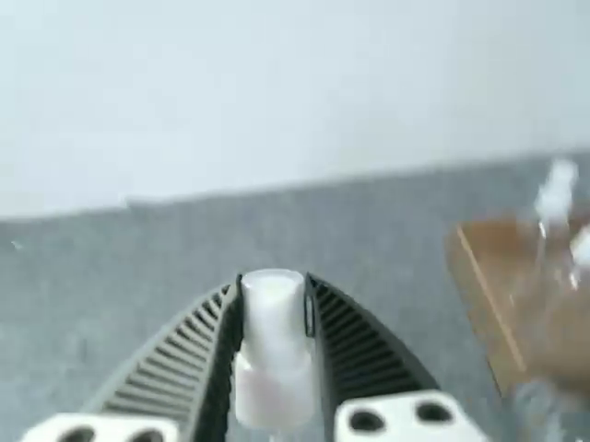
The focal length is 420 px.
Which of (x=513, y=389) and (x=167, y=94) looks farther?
(x=167, y=94)

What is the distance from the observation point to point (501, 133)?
1.721 ft

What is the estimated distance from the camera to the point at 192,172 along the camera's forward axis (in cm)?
52.4

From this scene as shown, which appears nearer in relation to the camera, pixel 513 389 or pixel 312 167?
pixel 513 389

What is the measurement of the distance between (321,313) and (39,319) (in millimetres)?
366

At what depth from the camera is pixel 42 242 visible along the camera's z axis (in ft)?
1.42

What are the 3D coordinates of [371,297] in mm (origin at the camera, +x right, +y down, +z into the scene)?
(67, 64, 361)

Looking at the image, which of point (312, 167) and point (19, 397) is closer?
point (19, 397)

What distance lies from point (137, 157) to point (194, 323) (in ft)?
1.48

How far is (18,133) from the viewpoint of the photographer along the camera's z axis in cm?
48.2

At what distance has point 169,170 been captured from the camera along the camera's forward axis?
52.0cm

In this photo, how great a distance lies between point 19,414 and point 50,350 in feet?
0.17

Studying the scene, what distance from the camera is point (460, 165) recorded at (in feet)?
1.49

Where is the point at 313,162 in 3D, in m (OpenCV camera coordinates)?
(0.025, -0.077, 0.518)

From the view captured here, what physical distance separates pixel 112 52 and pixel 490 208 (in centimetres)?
41.3

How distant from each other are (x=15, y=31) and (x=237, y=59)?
0.22 metres

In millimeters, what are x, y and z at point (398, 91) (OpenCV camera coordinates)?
(122, -154, 483)

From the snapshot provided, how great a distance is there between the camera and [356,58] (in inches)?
17.73

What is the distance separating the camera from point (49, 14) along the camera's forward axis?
39.6 cm

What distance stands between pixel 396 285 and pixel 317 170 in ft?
0.66

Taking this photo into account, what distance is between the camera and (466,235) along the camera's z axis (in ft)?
1.30
